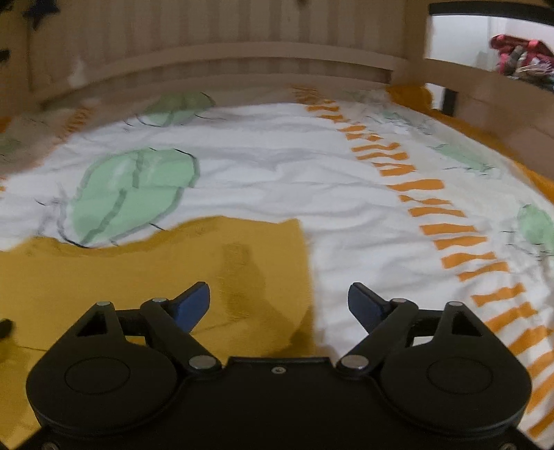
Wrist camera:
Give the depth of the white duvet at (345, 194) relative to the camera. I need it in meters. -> 0.306 meters.
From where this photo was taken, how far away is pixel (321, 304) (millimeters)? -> 190 millimeters.
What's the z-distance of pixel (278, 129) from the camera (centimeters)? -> 47.3 centimeters.
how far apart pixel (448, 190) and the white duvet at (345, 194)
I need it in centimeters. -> 16.8 centimeters.
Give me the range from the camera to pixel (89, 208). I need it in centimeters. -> 30.1 centimeters.
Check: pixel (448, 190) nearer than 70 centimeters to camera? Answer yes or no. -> Yes.
